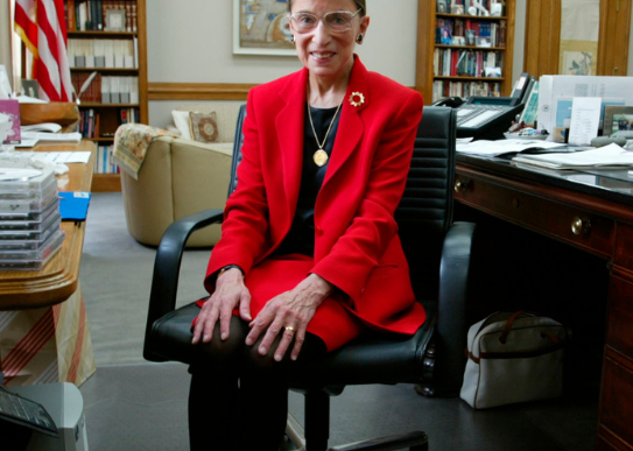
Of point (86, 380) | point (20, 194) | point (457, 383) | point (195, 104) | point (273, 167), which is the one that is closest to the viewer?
point (20, 194)

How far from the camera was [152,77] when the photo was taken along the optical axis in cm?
599

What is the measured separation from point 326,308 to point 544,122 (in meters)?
1.70

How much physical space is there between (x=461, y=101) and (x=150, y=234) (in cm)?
220

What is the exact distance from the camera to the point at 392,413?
7.14 ft

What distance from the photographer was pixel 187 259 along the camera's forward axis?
12.9 ft

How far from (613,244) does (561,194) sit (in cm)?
19

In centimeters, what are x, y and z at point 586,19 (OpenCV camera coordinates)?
(260, -199, 679)

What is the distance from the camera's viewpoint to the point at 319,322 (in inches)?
51.1

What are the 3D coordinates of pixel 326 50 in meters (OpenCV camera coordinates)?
(0.02, -0.37, 1.51)

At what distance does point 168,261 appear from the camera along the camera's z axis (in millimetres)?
1383

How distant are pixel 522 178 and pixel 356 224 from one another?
514 mm

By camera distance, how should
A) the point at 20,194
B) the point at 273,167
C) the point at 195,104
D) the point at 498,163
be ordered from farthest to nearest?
the point at 195,104 → the point at 498,163 → the point at 273,167 → the point at 20,194

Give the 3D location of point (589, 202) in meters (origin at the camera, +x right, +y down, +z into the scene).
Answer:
(0.56, -0.05, 1.45)

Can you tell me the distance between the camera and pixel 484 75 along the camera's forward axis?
6.51 m

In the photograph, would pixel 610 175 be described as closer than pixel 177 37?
Yes

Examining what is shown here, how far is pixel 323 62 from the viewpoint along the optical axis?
152 centimetres

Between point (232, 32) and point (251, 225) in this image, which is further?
point (232, 32)

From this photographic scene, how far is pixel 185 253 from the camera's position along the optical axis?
13.6 ft

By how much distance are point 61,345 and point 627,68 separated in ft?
21.6

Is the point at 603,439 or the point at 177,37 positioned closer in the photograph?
the point at 603,439

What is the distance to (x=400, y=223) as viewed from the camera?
5.51 feet

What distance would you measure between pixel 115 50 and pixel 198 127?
0.92m
